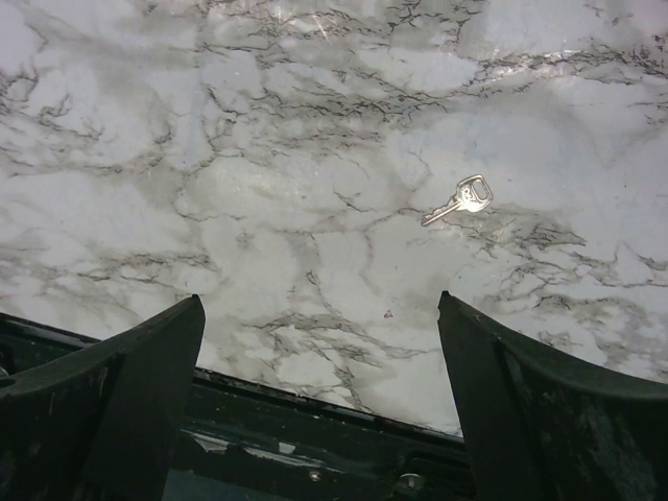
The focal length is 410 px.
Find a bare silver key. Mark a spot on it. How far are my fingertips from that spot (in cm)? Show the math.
Where the fingertips would meet: at (320, 307), depth ≈ 14.9 cm
Bare silver key: at (464, 197), depth ≈ 29.2 cm
Forward = object depth − fingertip depth = 29.2 − 14.9 = 14.3 cm
Right of the fingertips ≈ 9.8 cm
Down from the fingertips ≈ -5.9 cm
Straight-line distance = √(forward² + right² + down²) = √(14.3² + 9.8² + (-5.9)²) = 18.3 cm
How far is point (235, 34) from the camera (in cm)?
26.8
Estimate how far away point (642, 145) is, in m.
0.265
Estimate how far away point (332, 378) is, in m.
0.371
